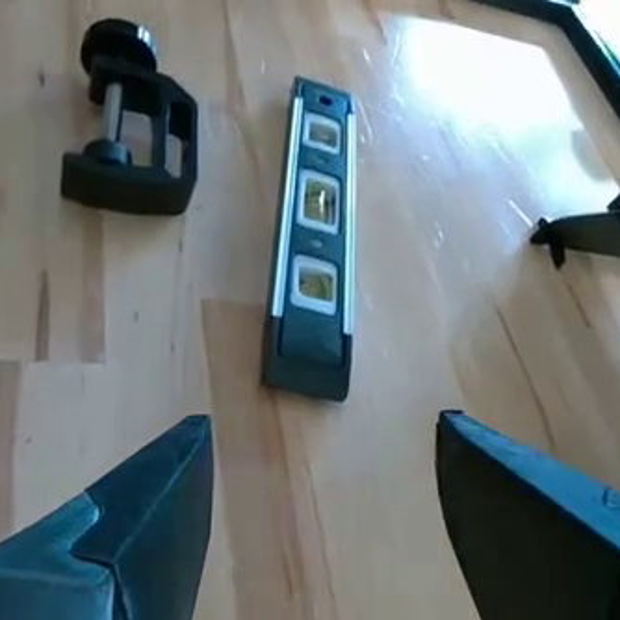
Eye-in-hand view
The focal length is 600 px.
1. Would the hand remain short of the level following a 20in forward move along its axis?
No
